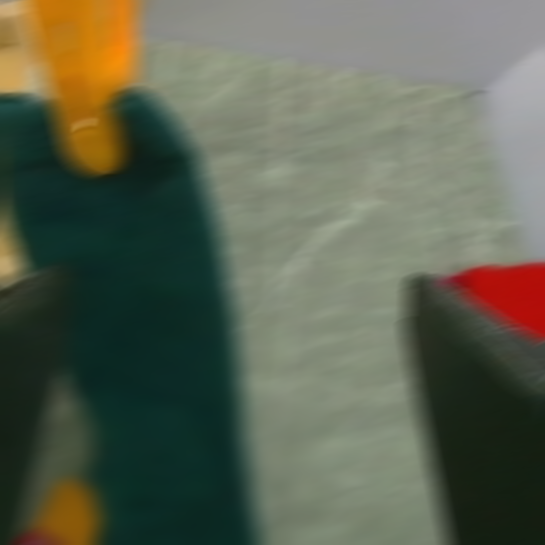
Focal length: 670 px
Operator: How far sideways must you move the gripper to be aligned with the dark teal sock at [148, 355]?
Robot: left by 1.0 inches
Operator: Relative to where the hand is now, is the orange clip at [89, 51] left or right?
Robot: left
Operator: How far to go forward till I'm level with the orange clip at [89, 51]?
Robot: about 1.4 inches
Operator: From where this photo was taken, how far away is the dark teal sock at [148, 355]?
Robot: about 7.0 inches
